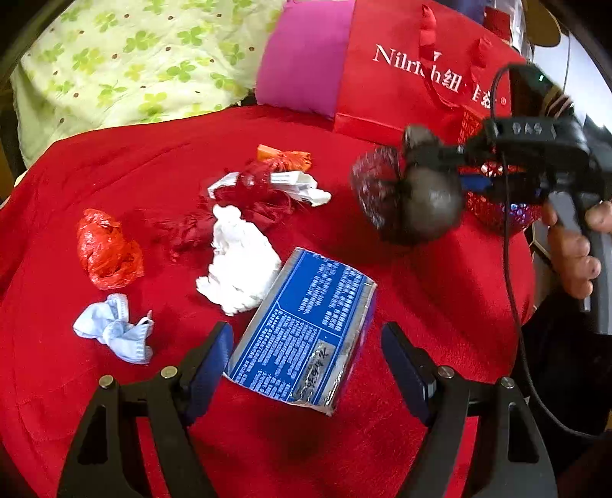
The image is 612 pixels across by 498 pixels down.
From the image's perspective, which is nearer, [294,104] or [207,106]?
[294,104]

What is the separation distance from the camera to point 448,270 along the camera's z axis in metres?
0.205

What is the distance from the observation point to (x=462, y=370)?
144 millimetres

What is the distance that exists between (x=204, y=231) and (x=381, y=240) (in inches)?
6.35

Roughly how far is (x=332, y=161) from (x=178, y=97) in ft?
1.927

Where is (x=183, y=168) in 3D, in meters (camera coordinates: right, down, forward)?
(-0.179, -0.138, 0.291)

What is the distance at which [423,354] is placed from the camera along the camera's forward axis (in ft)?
0.265

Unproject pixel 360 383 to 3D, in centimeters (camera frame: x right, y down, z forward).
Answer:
(3.7, 8.2, 14.1)

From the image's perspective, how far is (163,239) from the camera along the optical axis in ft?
0.677

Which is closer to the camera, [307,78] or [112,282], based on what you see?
[112,282]

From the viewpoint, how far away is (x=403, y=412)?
12.8 cm

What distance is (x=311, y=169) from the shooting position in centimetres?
29.2

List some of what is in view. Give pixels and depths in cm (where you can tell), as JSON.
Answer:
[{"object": "red plastic bag", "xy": [106, 249], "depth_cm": 15.3}, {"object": "white paper box", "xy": [302, 188], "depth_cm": 21.1}, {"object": "orange wrapper", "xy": [284, 157], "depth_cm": 26.6}, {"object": "green clover-print pillow", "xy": [126, 62]}, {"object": "pale blue cloth scrap", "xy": [114, 329], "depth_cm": 13.0}, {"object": "pink cushion", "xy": [302, 57]}]

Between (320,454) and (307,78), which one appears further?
(307,78)

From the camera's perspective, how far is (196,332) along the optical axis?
0.155 metres

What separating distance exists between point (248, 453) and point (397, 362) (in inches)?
4.25

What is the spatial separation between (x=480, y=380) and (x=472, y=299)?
0.081m

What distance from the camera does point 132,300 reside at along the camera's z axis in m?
0.162
